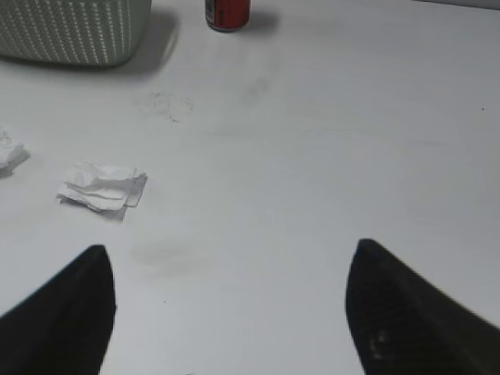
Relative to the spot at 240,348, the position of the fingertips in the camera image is higher.
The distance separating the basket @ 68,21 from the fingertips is 319 mm.
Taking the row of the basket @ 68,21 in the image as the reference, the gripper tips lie below it.
